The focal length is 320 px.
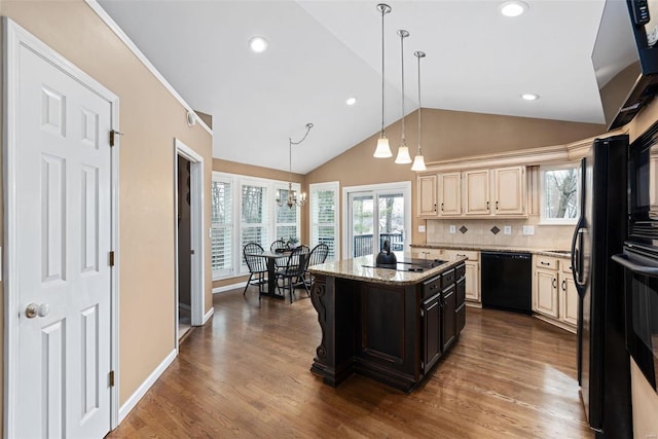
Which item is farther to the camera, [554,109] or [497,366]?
[554,109]

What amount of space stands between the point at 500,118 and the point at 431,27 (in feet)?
9.62

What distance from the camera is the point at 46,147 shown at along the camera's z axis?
1.52 m

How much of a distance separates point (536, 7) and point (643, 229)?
5.25 ft

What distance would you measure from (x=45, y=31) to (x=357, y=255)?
5.87 m

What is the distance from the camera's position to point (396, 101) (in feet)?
17.7

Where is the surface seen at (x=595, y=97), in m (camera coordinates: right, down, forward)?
(2.87, -1.32, 3.44)

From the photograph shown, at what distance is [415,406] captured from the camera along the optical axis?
7.46 feet

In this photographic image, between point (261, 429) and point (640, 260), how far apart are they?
2243 mm

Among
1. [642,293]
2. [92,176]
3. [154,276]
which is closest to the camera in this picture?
[642,293]

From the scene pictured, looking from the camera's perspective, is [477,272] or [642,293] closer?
[642,293]

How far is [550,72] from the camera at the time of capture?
3039mm

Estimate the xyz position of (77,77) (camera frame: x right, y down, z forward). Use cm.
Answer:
(-136, -77, 173)

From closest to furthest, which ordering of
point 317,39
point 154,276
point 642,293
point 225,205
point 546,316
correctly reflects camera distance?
point 642,293
point 154,276
point 317,39
point 546,316
point 225,205

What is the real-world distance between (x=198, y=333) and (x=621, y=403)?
12.2ft

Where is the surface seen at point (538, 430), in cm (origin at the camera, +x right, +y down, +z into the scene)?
(133, 134, 202)

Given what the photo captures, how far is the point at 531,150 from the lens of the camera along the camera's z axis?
4.41 meters

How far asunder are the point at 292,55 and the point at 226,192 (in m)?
3.01

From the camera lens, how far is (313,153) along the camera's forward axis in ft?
21.4

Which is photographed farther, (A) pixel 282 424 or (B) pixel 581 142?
(B) pixel 581 142

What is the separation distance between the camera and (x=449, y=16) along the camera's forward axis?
8.18 ft

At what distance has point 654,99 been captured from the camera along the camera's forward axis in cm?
149

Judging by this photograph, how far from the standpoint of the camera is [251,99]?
13.9ft
